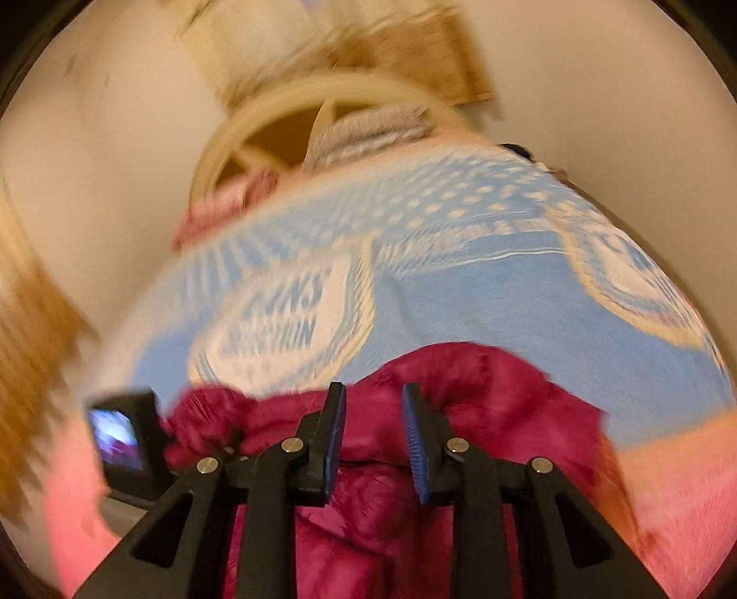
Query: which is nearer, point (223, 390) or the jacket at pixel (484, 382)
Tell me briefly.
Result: the jacket at pixel (484, 382)
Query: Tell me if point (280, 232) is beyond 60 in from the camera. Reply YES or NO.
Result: NO
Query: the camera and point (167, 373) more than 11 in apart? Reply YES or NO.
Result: YES
